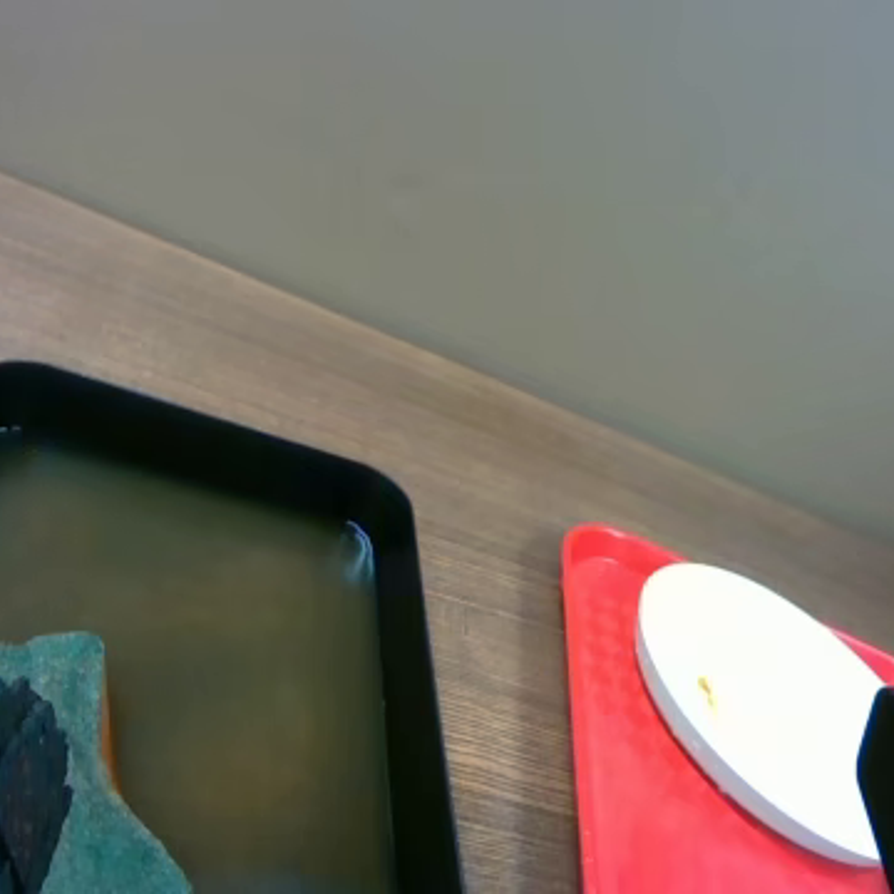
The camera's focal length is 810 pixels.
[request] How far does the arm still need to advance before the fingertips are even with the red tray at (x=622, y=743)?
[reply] Something like 7.6 inches.
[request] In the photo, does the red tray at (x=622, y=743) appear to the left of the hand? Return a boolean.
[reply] False
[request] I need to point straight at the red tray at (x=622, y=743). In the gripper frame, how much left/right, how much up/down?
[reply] You'd move 2.9 inches right and 8.1 inches down.
